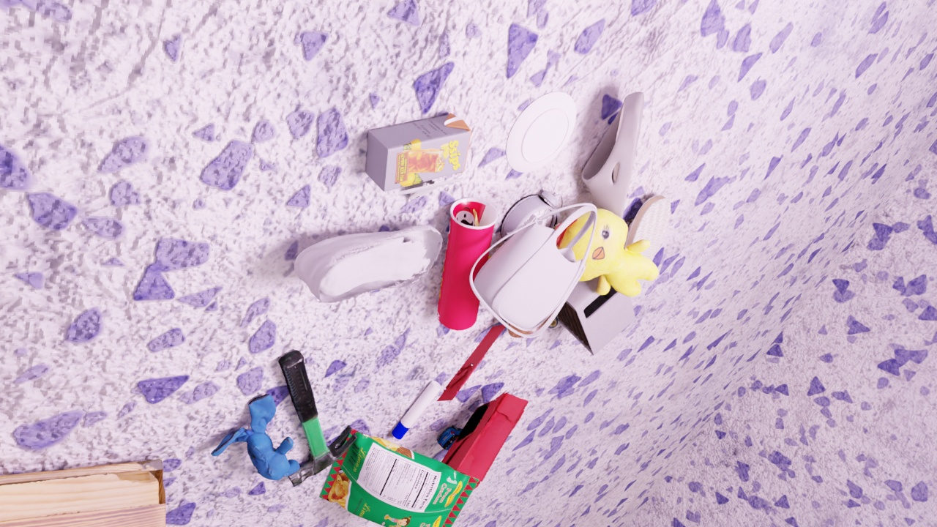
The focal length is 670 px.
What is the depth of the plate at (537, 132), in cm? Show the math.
Opposite edges: (570, 95), (511, 168)
Physical size across the view ≈ 13.9 cm
Apparent size = √((570 - 511)² + (168 - 95)²) = 94 px
Distance = focal length · physical size / apparent size = 670 · 13.9 / 94 = 99.1 cm
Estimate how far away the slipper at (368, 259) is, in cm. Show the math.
Opposite edges: (298, 277), (442, 236)
Physical size across the view ≈ 20.2 cm
Apparent size = √((442 - 298)² + (277 - 236)²) = 150 px
Distance = focal length · physical size / apparent size = 670 · 20.2 / 150 = 90.2 cm
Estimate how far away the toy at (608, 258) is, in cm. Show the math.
Opposite edges: (567, 228), (640, 291)
Physical size across the view ≈ 16.6 cm
Apparent size = √((640 - 567)² + (291 - 228)²) = 96 px
Distance = focal length · physical size / apparent size = 670 · 16.6 / 96 = 115.9 cm
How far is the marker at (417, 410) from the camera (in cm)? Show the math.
Opposite edges: (439, 383), (393, 437)
Physical size across the view ≈ 13.6 cm
Apparent size = √((439 - 393)² + (437 - 383)²) = 71 px
Distance = focal length · physical size / apparent size = 670 · 13.6 / 71 = 128.3 cm
